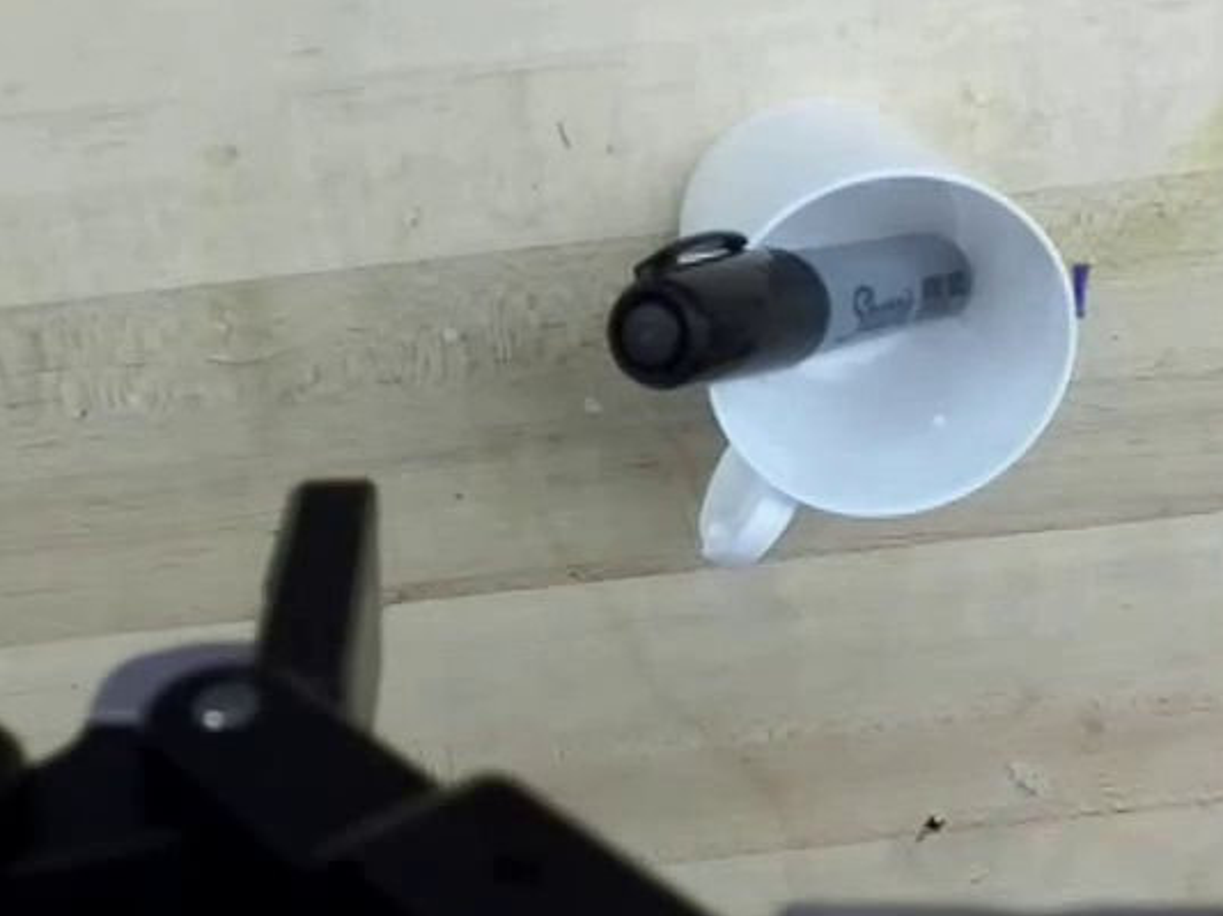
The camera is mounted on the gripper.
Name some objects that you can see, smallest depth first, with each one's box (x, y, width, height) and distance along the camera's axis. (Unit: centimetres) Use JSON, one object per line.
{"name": "black marker", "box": [608, 232, 363, 156], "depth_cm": 27.4}
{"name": "white mug", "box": [679, 101, 399, 464], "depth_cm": 36.0}

